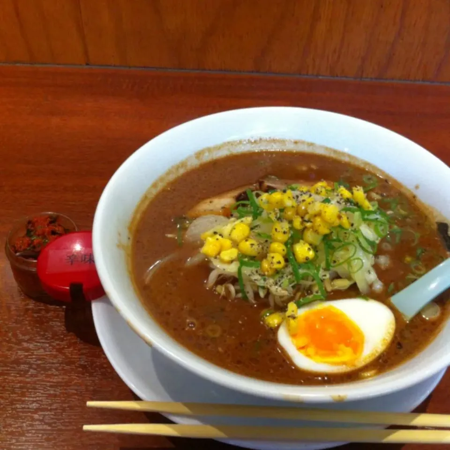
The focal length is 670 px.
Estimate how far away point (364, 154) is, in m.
0.42
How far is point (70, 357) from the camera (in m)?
0.35
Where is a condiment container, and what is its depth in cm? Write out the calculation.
Location: (30, 258)
Edge pixels: (20, 289), (44, 212)
Size in the image = sqrt((44 - 20)^2 + (289 - 212)^2) = 81 px
Real size: about 4.5 cm
Distance from the camera = focal length * real size / size in the image = 670 * 4.5 / 81 = 37.2 cm
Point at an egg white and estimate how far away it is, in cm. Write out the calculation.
Location: (366, 322)
Edge pixels: (286, 353), (394, 318)
Size in the image = sqrt((394 - 286)^2 + (353 - 318)^2) = 114 px
Real size: about 5.7 cm
Distance from the camera = focal length * real size / size in the image = 670 * 5.7 / 114 = 33.5 cm
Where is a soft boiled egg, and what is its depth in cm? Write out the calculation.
Location: (337, 335)
Edge pixels: (281, 346), (394, 324)
Size in the image = sqrt((394 - 281)^2 + (346 - 324)^2) = 115 px
Real size: about 5.8 cm
Distance from the camera = focal length * real size / size in the image = 670 * 5.8 / 115 = 33.8 cm
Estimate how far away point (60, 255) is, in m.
0.36
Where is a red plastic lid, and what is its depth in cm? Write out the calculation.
Location: (69, 267)
Edge pixels: (63, 236), (73, 298)
Size in the image = sqrt((73 - 63)^2 + (298 - 236)^2) = 63 px
Real size: about 3.3 cm
Distance from the camera = focal length * real size / size in the image = 670 * 3.3 / 63 = 35.1 cm
